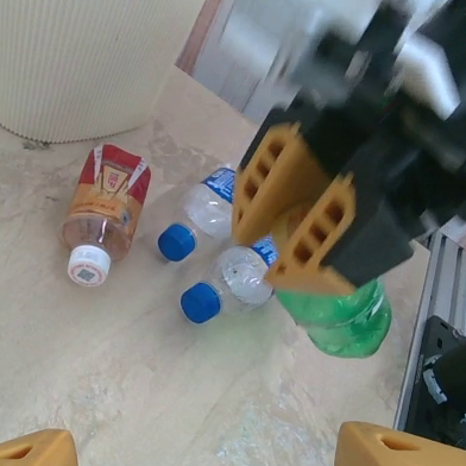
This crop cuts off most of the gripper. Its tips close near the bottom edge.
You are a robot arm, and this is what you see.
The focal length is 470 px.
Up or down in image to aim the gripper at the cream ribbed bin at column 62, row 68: Up
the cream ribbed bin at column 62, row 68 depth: 0.396 meters
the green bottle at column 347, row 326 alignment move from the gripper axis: 0.087 meters to the right, 0.077 meters down
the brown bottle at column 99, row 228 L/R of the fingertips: Left
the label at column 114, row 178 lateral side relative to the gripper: Left
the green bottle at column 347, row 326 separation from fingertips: 0.204 meters
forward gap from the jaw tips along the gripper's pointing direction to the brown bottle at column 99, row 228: 0.268 meters
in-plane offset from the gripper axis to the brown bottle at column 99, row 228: 0.079 meters to the left, 0.052 meters down
